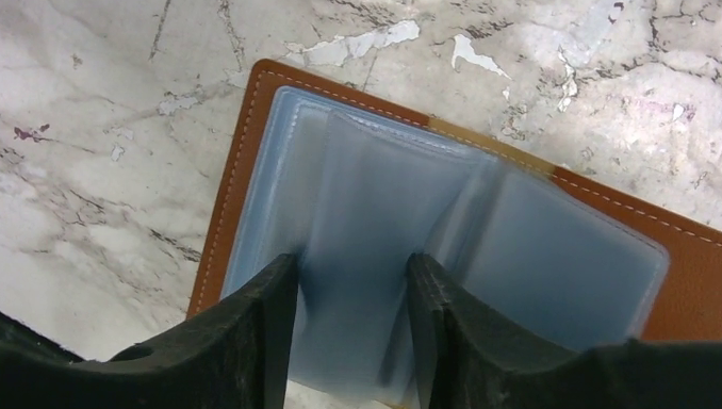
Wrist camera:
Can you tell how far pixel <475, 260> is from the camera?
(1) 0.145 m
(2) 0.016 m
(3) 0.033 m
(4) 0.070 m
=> 1
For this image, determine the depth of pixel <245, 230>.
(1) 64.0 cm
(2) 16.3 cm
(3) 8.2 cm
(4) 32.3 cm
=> 2
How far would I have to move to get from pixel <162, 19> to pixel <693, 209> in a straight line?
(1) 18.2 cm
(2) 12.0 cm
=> 1
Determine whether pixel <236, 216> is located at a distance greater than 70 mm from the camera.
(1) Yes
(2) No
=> 1
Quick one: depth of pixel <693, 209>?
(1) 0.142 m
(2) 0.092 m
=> 1
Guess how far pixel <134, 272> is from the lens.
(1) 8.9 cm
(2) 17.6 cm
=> 2
